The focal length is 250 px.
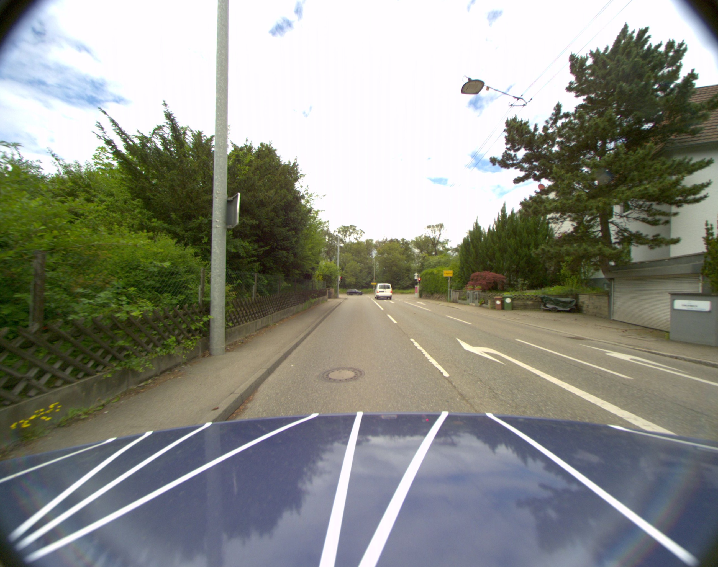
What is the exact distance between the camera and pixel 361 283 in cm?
7077

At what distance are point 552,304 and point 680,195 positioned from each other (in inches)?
294

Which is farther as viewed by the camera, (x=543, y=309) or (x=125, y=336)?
(x=543, y=309)

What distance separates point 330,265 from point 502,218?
781 inches

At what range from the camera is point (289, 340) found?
284 inches

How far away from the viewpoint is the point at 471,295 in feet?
69.8

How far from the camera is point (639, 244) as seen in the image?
10841 mm

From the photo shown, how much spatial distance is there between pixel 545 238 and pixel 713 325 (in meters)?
16.8

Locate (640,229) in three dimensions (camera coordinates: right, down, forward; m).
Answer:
(14.52, -2.93, 13.05)

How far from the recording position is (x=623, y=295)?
11.1m

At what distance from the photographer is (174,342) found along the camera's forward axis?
4254 millimetres

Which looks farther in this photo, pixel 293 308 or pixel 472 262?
pixel 472 262

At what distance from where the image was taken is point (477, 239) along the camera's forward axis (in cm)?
2302

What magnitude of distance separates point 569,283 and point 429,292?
1778 cm

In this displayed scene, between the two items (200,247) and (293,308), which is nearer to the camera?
(200,247)

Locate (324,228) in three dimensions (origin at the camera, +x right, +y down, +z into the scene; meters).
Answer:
(-2.03, -3.26, 14.30)

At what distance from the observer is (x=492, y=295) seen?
872 inches

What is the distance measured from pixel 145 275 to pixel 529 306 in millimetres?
19423

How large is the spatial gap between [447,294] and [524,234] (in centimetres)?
886

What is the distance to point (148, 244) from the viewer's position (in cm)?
561

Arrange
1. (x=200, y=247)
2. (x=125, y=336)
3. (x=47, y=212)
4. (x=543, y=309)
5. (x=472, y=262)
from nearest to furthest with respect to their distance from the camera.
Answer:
(x=47, y=212)
(x=125, y=336)
(x=200, y=247)
(x=543, y=309)
(x=472, y=262)

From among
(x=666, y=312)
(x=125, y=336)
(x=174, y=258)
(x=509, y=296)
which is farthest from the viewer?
(x=509, y=296)

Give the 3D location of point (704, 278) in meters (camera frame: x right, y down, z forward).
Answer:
(9.54, -0.20, 7.00)
